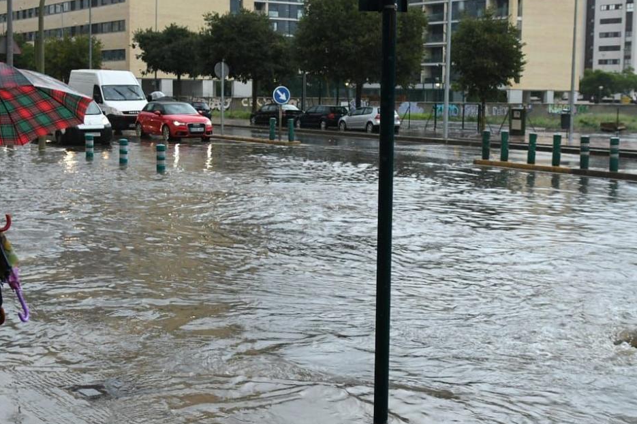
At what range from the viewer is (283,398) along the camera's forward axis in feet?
20.9

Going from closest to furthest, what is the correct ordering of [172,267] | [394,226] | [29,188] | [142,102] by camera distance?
[172,267] < [394,226] < [29,188] < [142,102]

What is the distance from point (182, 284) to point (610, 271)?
478 centimetres

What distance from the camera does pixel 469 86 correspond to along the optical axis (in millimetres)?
50475

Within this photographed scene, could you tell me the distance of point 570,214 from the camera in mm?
16855

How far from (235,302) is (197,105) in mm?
58813

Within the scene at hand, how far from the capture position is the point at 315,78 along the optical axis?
206 feet

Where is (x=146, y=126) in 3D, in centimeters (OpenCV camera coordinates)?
(-664, -330, 3879)

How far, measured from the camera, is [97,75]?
40.5 meters

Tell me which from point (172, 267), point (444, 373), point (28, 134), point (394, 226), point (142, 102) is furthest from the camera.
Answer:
point (142, 102)

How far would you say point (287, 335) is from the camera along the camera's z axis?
8.06 meters

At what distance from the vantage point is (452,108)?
63987mm

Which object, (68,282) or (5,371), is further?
(68,282)

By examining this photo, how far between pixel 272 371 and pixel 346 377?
526mm

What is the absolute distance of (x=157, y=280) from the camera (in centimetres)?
1029

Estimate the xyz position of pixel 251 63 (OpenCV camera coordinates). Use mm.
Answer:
(-4612, -10183, 68396)

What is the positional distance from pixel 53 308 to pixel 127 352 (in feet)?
5.81

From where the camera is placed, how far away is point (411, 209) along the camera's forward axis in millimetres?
17112

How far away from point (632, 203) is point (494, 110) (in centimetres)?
5824

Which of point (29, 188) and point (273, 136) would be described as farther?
point (273, 136)

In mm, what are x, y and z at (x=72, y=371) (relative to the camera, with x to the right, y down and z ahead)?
(-1685, 1097, 6907)

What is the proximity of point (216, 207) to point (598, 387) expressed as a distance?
10.7m

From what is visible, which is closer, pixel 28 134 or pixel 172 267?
pixel 28 134
